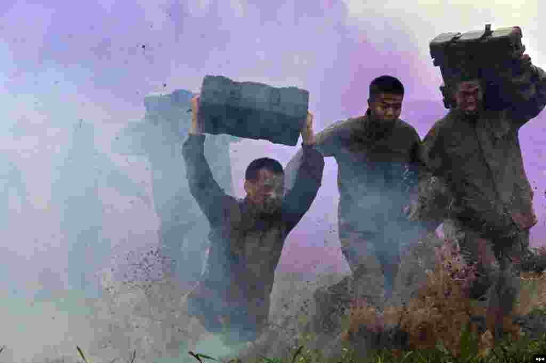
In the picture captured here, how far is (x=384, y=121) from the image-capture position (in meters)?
14.0

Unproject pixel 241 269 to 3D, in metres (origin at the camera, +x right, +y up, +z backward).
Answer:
(-0.26, -0.72, -13.69)

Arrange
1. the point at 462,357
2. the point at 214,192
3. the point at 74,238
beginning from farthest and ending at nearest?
1. the point at 74,238
2. the point at 214,192
3. the point at 462,357

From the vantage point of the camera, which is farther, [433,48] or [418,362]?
[433,48]

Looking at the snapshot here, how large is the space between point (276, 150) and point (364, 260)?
15197 mm

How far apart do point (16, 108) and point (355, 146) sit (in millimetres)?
10990

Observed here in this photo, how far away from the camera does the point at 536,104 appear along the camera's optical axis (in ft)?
51.3

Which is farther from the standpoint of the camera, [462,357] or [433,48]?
[433,48]

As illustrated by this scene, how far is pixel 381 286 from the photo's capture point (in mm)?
13773

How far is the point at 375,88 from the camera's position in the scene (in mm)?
13898

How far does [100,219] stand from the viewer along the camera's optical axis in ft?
76.1

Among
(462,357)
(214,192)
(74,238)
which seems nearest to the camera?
(462,357)

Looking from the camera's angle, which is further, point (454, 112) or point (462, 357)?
point (454, 112)

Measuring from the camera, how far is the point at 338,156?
1454 cm

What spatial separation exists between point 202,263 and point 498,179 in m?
7.13

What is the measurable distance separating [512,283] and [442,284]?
3.57ft

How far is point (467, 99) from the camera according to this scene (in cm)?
1487

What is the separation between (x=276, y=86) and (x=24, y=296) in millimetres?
8674

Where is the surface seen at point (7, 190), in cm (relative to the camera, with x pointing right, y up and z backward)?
(-376, -12, -2362)

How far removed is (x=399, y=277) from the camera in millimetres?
14023

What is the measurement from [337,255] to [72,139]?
461cm

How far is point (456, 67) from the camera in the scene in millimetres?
15148

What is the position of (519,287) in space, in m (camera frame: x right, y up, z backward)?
(2.20, -0.94, -14.91)
